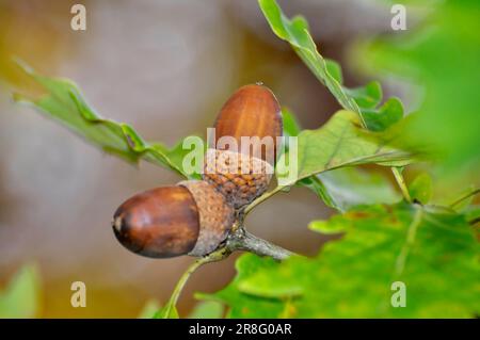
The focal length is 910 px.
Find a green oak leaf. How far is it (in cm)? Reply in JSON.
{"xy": [95, 125], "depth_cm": 22.1}
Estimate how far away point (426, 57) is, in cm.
12.2
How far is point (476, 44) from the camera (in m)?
0.122
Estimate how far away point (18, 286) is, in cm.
28.4
